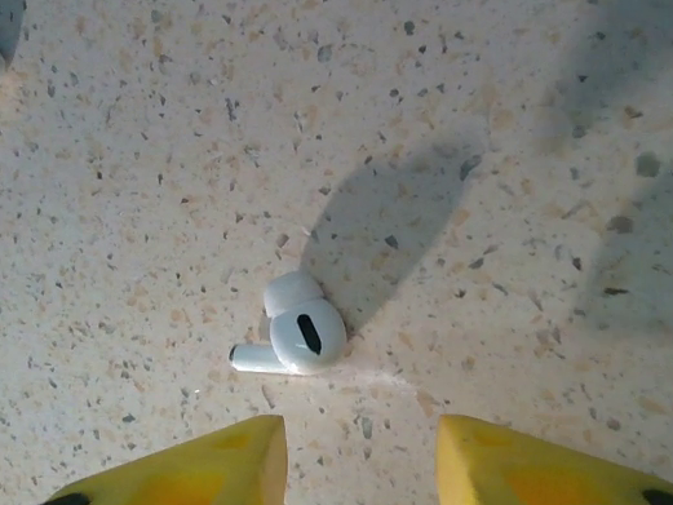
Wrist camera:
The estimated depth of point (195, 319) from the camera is 5.1 in.
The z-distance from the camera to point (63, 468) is 6.8 in.
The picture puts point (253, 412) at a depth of 5.0 in.
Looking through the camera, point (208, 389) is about 5.3 in away.
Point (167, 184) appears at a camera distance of 5.0 in.
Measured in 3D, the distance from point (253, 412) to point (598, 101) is 4.0 in.
